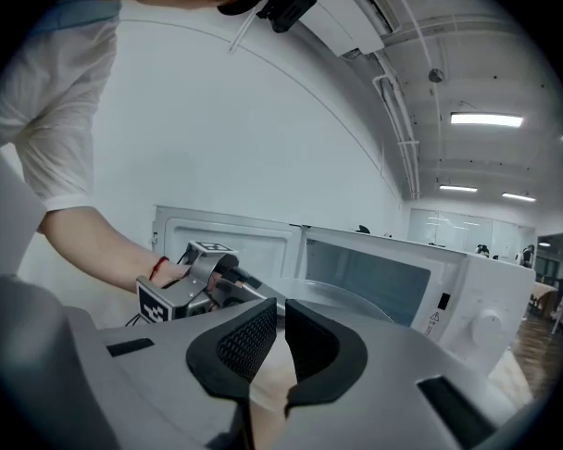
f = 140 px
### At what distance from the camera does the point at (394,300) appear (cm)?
The distance from the camera to the point at (394,300) is 33.9 centimeters.

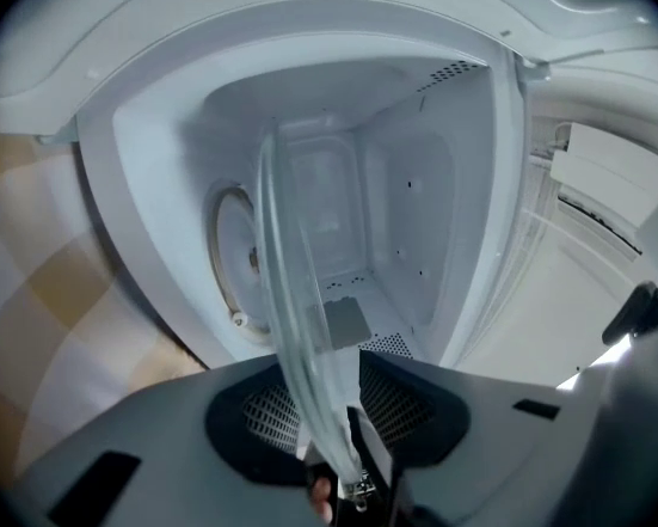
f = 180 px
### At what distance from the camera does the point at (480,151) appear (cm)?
The distance from the camera to the point at (480,151) is 7.3 centimeters.

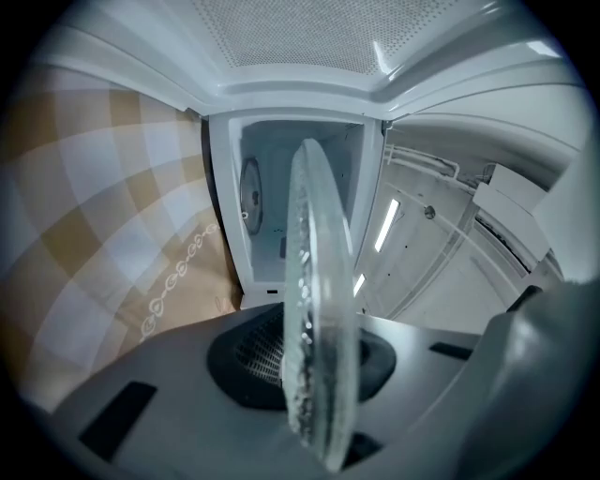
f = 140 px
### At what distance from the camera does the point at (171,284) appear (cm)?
The distance from the camera to the point at (171,284) is 11.1 centimeters.

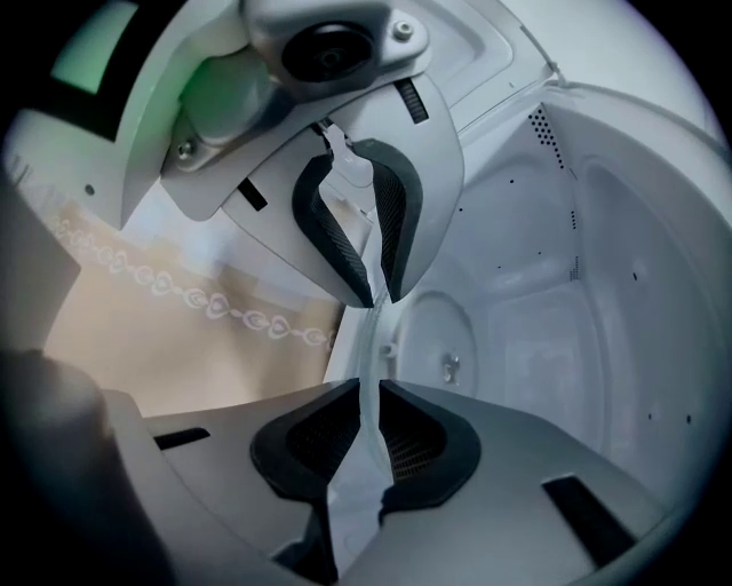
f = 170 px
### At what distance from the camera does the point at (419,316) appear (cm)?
The distance from the camera to the point at (419,316) is 17.5 centimeters.

